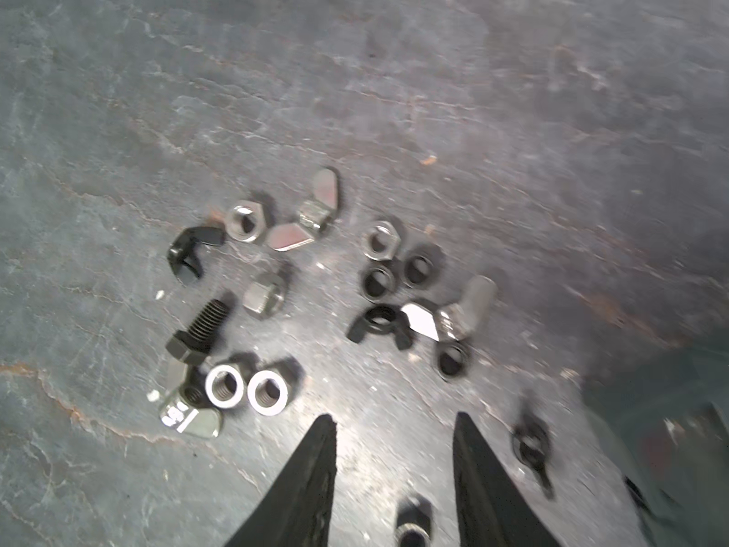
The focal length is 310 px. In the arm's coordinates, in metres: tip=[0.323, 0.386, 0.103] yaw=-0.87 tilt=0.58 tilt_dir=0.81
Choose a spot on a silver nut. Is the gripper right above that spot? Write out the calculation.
Silver nut: pixel (382, 240)
Going straight down, the gripper lands at: (407, 374)
Error right in the image ≈ -0.016 m
Error up in the image ≈ 0.075 m
Image right, in the arm's axes = (cos(yaw), sin(yaw)) = (cos(-0.87), sin(-0.87)) = (0.645, -0.764)
Image up, in the arm's axes = (-sin(yaw), cos(yaw)) = (0.764, 0.645)
Move = error right · image right + error up · image up = -0.016 · (0.645, -0.764) + 0.075 · (0.764, 0.645) = (0.047, 0.061) m
New position = tip + move = (0.323, 0.386) + (0.047, 0.061) = (0.370, 0.447) m
Length of the move = √(0.047² + 0.061²) = 0.077 m
Lined up (within 0.02 m)? 0.077 ≥ 0.02, so no
